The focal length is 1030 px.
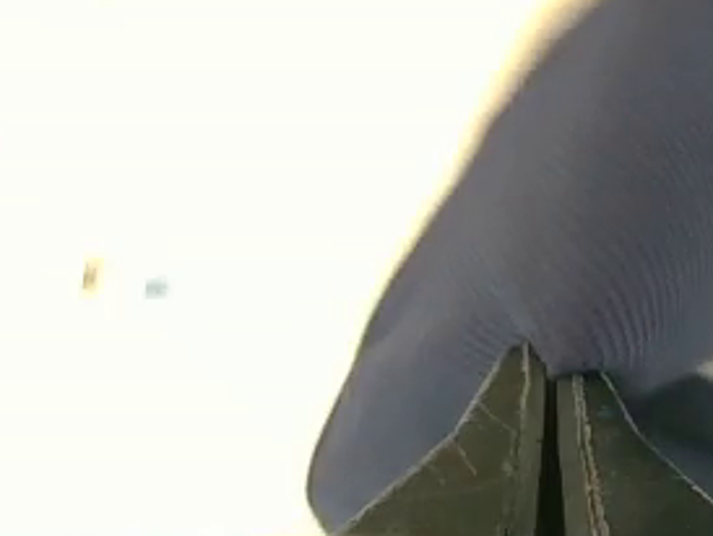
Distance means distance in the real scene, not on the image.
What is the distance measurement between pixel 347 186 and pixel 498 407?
17.2 cm

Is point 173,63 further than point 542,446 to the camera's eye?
Yes

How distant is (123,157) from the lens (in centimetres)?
30.4

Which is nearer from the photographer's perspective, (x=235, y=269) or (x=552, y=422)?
(x=552, y=422)

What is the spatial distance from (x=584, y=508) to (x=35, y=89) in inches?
10.15

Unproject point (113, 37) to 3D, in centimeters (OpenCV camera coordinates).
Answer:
(-6.6, -6.4, 30.0)

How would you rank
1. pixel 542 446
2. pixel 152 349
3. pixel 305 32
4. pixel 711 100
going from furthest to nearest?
pixel 152 349, pixel 305 32, pixel 711 100, pixel 542 446

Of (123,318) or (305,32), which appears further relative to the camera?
(123,318)

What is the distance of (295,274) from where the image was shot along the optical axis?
0.964ft

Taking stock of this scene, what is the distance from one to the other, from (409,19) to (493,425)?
0.181m

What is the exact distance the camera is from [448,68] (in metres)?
0.271

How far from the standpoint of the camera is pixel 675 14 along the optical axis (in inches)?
8.90

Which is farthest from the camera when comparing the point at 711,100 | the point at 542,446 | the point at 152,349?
the point at 152,349

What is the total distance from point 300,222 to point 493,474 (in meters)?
0.199

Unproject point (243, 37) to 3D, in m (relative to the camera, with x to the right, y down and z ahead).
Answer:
(-0.030, -0.062, 0.288)

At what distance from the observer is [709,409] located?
0.766 ft

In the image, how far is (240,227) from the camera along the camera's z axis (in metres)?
0.297

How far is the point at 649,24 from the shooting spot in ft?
0.744

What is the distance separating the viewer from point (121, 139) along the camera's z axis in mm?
304

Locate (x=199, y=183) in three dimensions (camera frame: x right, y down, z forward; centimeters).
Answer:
(-4.2, -2.4, 29.8)

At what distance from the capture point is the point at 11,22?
1.013 feet

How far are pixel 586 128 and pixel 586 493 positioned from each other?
13.4 cm

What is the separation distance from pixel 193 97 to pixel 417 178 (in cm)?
6.7
